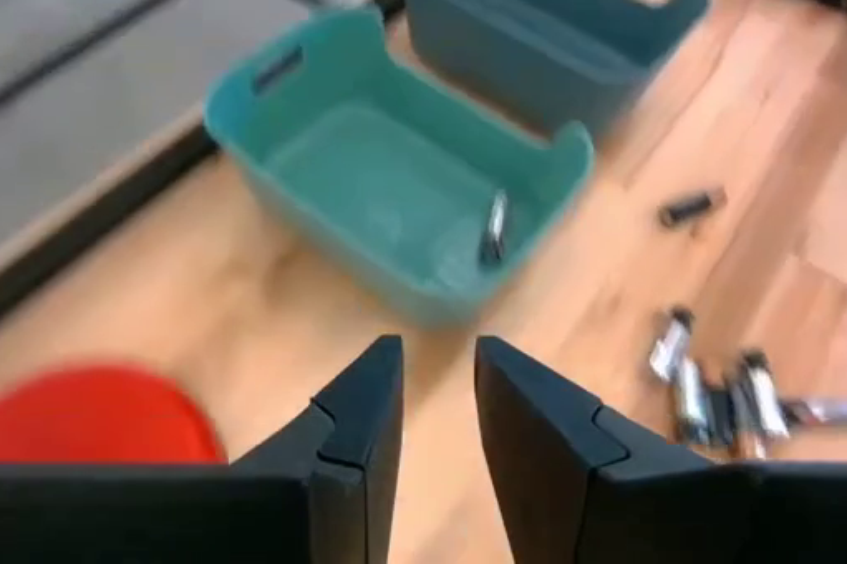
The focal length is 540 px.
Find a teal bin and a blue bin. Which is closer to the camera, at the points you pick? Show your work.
Teal bin: at (375, 156), depth ≈ 39.0 cm
Blue bin: at (547, 58), depth ≈ 34.1 cm
Comparison: 34.1 < 39.0
Closer: blue bin
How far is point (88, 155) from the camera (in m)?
1.421
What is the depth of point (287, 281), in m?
0.341
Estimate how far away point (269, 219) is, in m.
0.363
